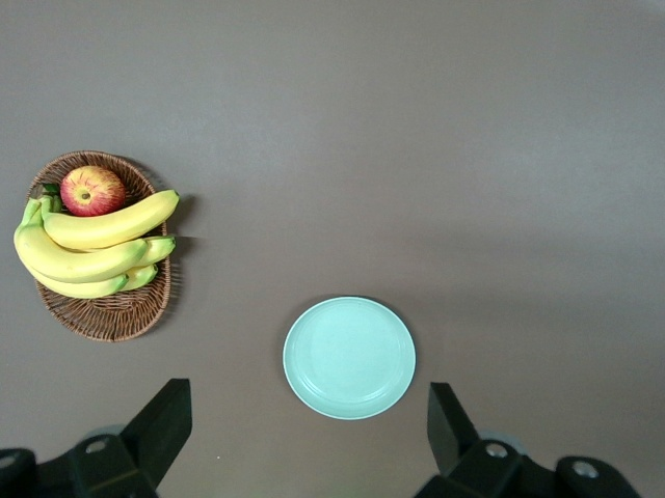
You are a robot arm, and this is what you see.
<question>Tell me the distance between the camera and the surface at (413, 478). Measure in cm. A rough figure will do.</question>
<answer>67 cm</answer>
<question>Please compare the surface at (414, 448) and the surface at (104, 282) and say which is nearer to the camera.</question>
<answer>the surface at (104, 282)</answer>
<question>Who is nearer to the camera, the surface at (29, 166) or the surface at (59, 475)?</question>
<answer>the surface at (59, 475)</answer>
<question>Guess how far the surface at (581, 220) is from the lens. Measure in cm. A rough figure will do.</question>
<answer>58 cm</answer>
